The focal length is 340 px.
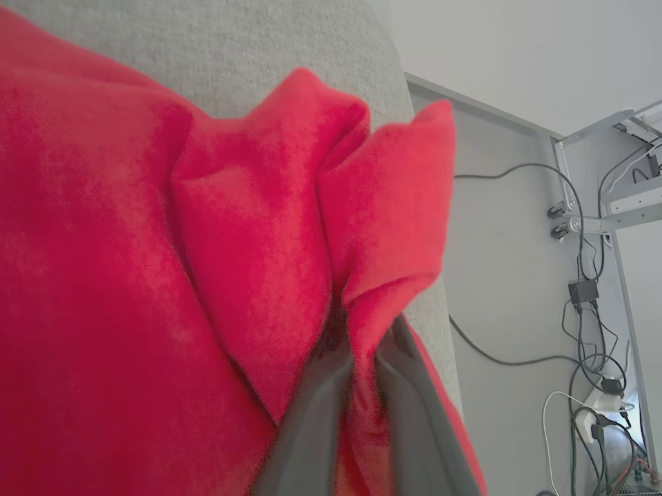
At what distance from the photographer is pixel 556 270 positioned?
824 mm

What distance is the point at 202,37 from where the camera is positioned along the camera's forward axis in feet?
0.572

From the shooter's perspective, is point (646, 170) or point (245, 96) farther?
point (646, 170)

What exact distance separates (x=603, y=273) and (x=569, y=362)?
32.1 cm

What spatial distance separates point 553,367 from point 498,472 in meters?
0.282

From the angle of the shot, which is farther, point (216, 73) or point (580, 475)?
point (580, 475)

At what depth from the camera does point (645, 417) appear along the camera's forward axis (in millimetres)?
796

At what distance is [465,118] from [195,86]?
29.86 inches

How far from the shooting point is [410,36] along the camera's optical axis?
1.673 ft

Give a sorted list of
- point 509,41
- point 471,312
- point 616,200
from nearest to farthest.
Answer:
point 509,41 < point 471,312 < point 616,200

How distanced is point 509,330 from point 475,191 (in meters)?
0.316

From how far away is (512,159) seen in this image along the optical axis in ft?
2.721

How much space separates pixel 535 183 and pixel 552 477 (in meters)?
0.692

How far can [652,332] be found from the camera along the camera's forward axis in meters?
0.787

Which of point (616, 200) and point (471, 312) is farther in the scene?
point (616, 200)

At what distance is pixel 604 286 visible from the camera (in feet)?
2.991

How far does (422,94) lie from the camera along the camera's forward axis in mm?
641

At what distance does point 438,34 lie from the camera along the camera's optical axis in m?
0.508

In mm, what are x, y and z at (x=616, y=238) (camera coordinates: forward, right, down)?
(851, 773, -27)

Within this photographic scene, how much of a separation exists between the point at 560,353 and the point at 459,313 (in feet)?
1.117

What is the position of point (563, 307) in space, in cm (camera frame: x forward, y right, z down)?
(80.8, 58.5, 15.1)

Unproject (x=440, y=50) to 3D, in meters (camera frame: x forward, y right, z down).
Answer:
(0.543, 0.181, -0.326)

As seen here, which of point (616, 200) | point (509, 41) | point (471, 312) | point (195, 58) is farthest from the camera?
point (616, 200)
